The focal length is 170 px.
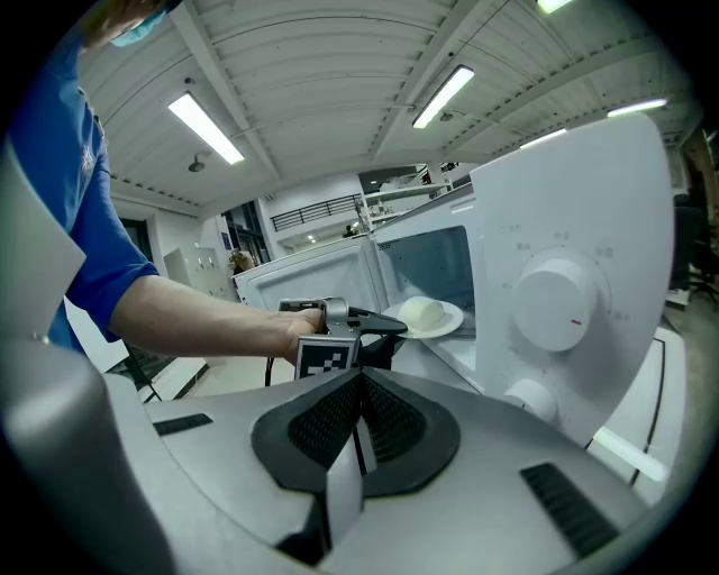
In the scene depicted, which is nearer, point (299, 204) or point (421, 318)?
point (421, 318)

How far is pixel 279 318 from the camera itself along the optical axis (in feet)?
0.589

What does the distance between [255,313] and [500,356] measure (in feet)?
0.778

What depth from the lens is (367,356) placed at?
0.225 metres

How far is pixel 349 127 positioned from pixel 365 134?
362 mm

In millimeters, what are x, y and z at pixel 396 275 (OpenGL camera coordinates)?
(89, 28, -441)

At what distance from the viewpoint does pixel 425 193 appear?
10.472 ft

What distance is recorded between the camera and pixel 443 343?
254 millimetres

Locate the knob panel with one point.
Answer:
(557,302)

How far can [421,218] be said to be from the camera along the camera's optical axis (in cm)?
19.9

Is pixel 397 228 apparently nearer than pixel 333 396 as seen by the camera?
No

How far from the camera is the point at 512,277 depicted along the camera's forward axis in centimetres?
7.9

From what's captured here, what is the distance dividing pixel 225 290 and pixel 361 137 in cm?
353.3

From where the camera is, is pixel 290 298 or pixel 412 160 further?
pixel 412 160

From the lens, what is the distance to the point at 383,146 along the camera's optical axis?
247.5 centimetres

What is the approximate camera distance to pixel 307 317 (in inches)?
7.61

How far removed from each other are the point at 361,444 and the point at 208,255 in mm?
3412

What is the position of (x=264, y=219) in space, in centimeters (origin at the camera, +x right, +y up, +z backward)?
(-259.8, 178.7, -402.1)
